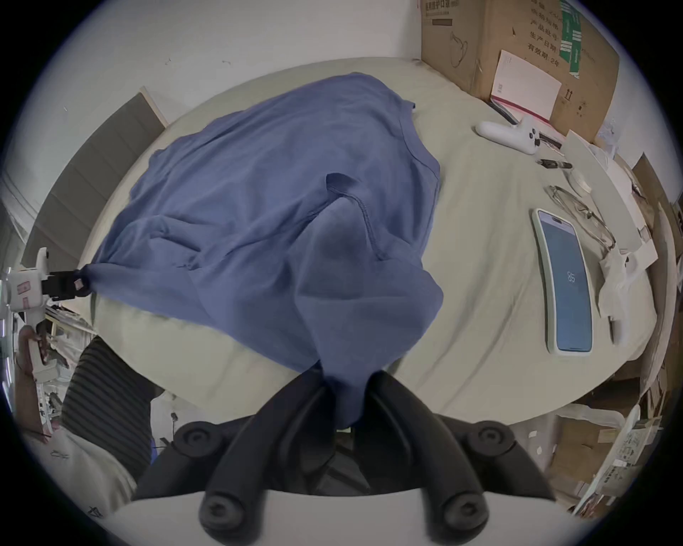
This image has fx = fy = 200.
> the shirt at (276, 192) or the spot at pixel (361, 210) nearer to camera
spot at pixel (361, 210)
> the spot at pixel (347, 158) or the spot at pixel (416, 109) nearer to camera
spot at pixel (347, 158)
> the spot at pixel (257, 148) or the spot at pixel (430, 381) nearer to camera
spot at pixel (430, 381)
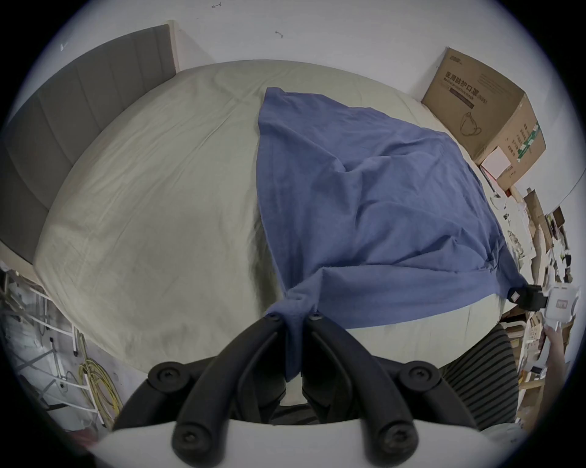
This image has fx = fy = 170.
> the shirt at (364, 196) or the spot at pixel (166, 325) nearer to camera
spot at pixel (166, 325)
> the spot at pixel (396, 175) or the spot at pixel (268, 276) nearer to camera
spot at pixel (268, 276)
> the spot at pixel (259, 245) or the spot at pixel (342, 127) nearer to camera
spot at pixel (259, 245)
